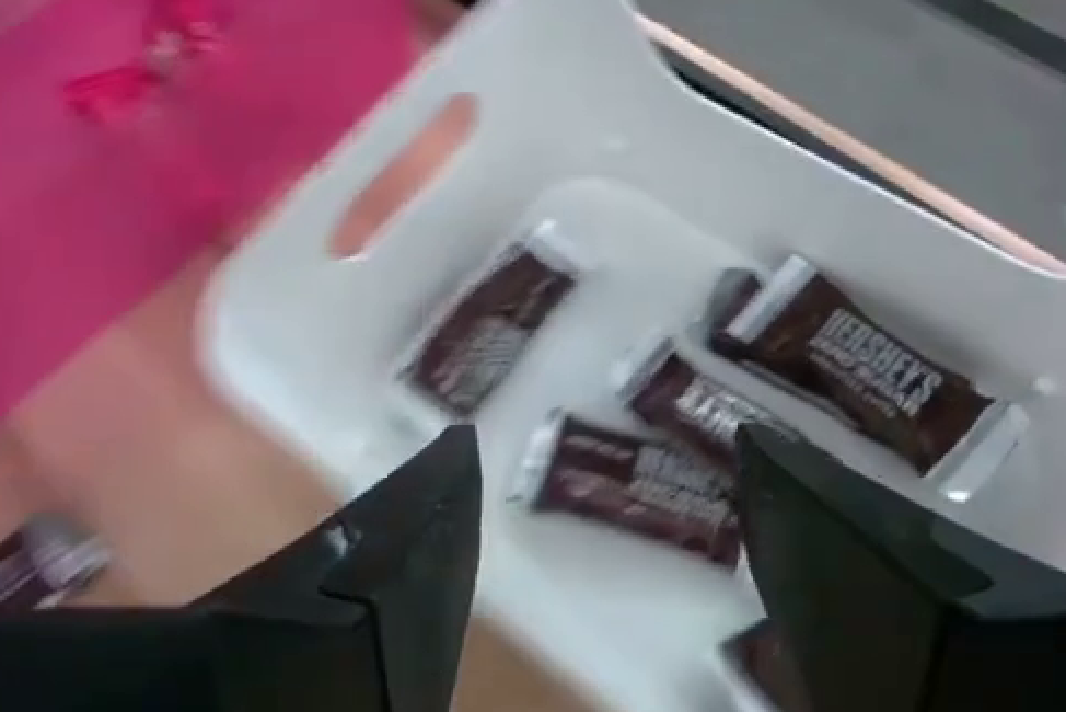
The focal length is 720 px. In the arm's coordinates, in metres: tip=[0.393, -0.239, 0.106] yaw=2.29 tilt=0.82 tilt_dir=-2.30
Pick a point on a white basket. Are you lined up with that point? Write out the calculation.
White basket: at (517, 84)
Where the gripper would land if lowered vertically: (643, 564)
Offset right in the picture ≈ -0.028 m
Offset up in the picture ≈ 0.121 m
Picture right, in the arm's axes = (cos(yaw), sin(yaw)) = (cos(2.29), sin(2.29)) = (-0.659, 0.752)
Picture up, in the arm's axes = (-sin(yaw), cos(yaw)) = (-0.752, -0.659)
Move = offset right × picture right + offset up × picture up = -0.028 × (-0.659, 0.752) + 0.121 × (-0.752, -0.659) = (-0.073, -0.101) m
New position = tip + move = (0.393, -0.239) + (-0.073, -0.101) = (0.320, -0.340) m
Length of the move = √((-0.073)² + (-0.101)²) = 0.125 m
Lined up (within 0.02 m)? 0.125 ≥ 0.02, so no
